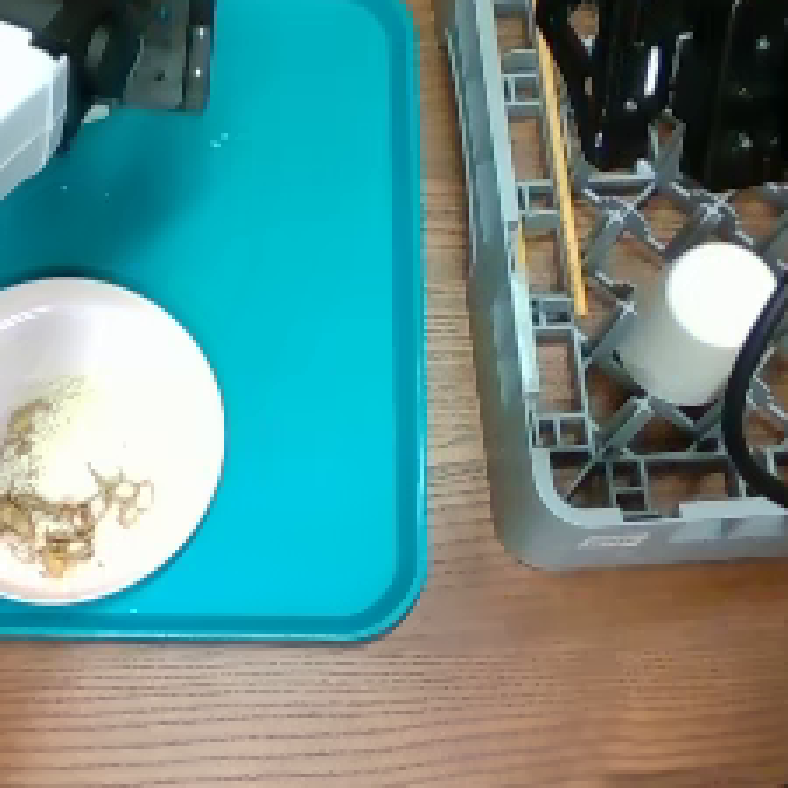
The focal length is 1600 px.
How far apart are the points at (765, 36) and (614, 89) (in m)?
0.046
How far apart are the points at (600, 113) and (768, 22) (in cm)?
5.7
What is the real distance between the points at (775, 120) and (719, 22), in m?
0.042
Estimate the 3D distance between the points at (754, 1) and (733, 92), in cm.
2.8
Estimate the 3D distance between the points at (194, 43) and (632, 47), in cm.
36.5
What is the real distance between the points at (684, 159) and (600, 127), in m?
0.028
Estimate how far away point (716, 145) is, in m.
0.490
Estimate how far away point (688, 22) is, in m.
0.490
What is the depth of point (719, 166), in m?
0.494
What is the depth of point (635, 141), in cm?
51.2
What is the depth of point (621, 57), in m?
0.488
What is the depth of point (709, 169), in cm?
49.2
